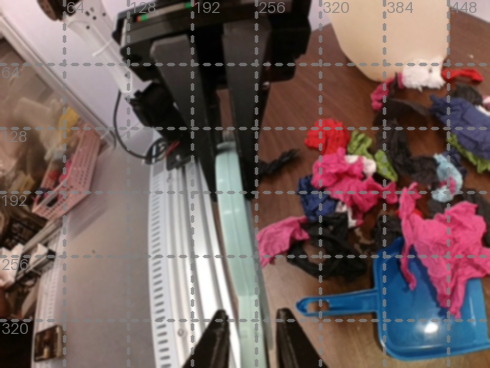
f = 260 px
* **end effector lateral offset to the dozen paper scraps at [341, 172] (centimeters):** 10.0 to the right
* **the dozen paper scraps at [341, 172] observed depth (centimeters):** 27.5
